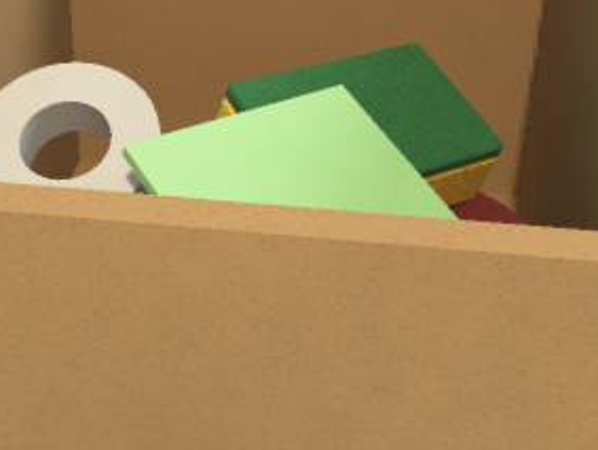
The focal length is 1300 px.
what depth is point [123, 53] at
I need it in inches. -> Looks like 26.4 inches.
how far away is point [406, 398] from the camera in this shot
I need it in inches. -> Estimated at 11.7 inches.
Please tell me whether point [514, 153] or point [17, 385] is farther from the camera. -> Point [514, 153], by depth.
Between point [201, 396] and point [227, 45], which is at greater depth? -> Point [227, 45] lies farther out.
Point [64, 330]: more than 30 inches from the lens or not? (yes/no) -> no
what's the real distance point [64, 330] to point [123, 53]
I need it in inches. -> Best guess: 15.5 inches.
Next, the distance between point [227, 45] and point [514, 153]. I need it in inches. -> roughly 6.3 inches
